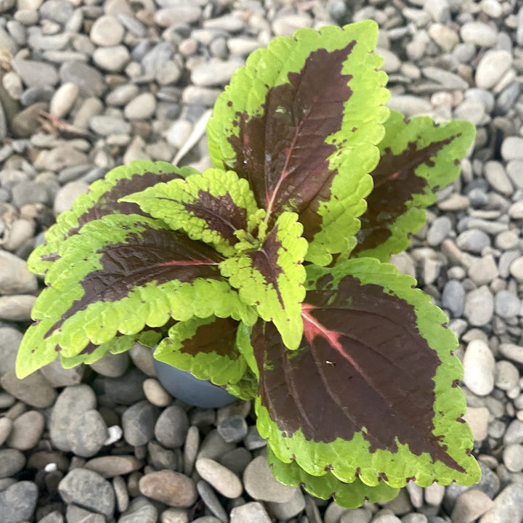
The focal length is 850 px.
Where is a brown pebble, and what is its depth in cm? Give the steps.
Location: (168, 488)
Endpoints: (139, 481), (197, 495)
Size in the image = √((197 - 139)² + (495 - 481)²) = 60 px
True size ≈ 3.3 cm
Depth = focal length · true size / size in the image = 850 · 3.3 / 60 = 46.8 cm
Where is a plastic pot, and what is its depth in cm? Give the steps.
Location: (191, 387)
Endpoints: (155, 370), (229, 404)
Size in the image = √((229 - 155)² + (404 - 370)²) = 81 px
True size ≈ 4.7 cm
Depth = focal length · true size / size in the image = 850 · 4.7 / 81 = 49.3 cm
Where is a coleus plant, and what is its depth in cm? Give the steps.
Location: (282, 272)
Endpoints: (209, 123), (420, 482)
Size in the image = √((420 - 209)² + (482 - 123)²) = 416 px
True size ≈ 20.0 cm
Depth = focal length · true size / size in the image = 850 · 20.0 / 416 = 40.9 cm
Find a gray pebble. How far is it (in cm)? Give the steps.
Location: (69, 413)
Endpoints: (54, 444), (83, 383)
Size in the image = √((83 - 54)² + (444 - 383)²) = 68 px
True size ≈ 4.0 cm
Depth = focal length · true size / size in the image = 850 · 4.0 / 68 = 50.0 cm
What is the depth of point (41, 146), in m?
0.61
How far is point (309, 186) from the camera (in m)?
0.41
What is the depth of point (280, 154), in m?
0.42
